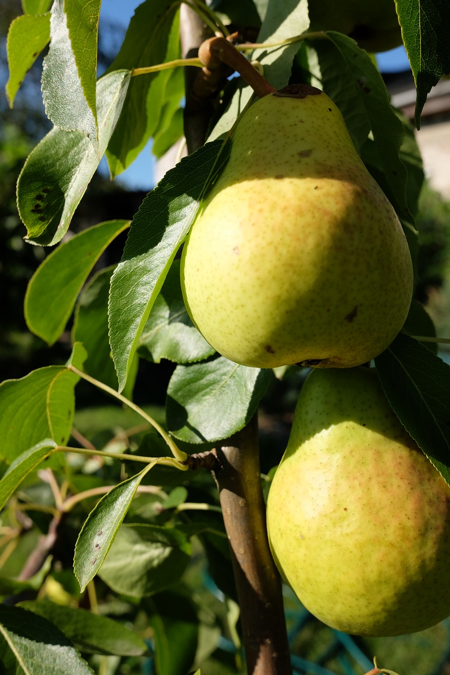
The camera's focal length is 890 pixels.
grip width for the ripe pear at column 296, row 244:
0.074 m
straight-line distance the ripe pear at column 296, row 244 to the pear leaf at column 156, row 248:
0.054 m
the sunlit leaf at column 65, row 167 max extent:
0.074 m
